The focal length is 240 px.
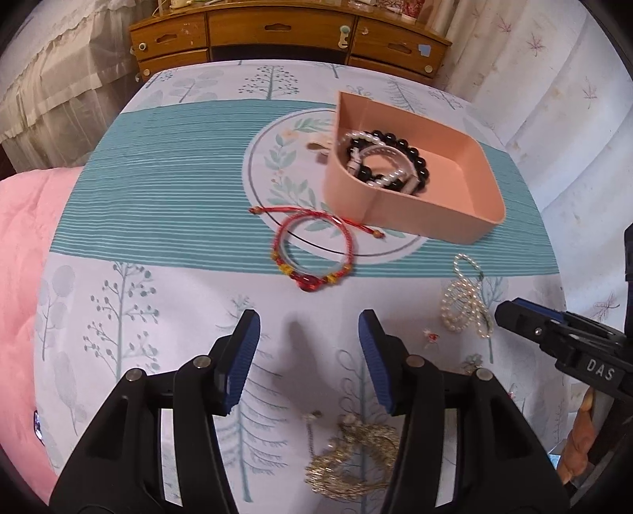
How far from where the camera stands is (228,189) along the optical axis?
20.2 cm

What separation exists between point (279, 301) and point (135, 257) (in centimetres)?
12.9

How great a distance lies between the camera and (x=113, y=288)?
0.152 metres

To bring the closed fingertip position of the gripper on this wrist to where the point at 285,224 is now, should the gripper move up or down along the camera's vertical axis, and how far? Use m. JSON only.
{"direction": "up", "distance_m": 0.054}

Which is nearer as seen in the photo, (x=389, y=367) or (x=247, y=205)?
(x=389, y=367)

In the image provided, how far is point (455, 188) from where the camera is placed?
23.7cm

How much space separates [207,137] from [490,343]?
13.93 inches

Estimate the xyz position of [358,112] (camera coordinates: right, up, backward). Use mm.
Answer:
(51, 148, -230)

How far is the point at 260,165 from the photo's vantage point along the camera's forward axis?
0.217 m

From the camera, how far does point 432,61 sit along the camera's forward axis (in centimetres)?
60.6

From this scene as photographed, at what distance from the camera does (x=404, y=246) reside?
198 millimetres

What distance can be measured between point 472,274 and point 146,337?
0.932 ft

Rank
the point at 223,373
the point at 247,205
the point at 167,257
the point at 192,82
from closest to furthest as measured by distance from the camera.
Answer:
the point at 223,373
the point at 167,257
the point at 247,205
the point at 192,82

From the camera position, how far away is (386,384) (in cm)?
6.7

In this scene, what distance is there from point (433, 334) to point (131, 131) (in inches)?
16.05

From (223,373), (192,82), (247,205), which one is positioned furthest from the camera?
(192,82)

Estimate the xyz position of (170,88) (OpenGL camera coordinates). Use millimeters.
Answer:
(-223, 256, -276)

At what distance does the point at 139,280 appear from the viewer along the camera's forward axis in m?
0.159

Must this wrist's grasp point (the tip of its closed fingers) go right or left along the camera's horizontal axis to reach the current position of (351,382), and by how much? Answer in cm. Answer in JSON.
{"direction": "right", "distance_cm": 2.9}

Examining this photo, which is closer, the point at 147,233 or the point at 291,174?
the point at 147,233

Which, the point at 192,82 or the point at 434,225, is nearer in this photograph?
the point at 434,225

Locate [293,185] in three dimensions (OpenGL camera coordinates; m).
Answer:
(-0.015, 0.057, -0.211)

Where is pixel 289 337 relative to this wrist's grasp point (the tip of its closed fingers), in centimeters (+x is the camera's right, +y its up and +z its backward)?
(-1.4, -2.5, -2.8)

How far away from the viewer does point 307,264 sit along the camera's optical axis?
0.181 m

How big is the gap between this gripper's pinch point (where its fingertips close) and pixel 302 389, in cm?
6.0

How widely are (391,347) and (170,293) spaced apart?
6.11 inches

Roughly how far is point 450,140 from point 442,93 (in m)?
0.249
